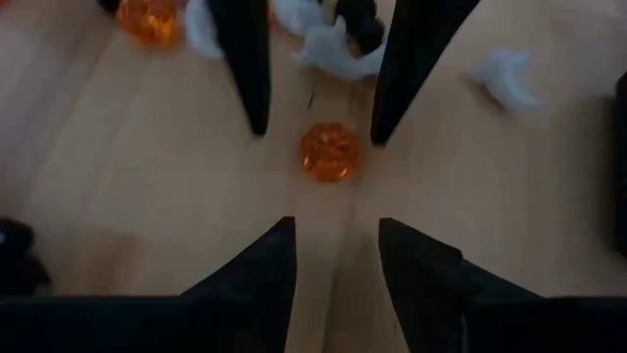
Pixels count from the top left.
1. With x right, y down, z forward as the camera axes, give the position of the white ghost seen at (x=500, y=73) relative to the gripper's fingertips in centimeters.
[7.4, -6.8, 3.4]
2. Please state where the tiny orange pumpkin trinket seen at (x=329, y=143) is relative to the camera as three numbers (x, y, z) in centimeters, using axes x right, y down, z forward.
[0.5, -1.4, 12.3]
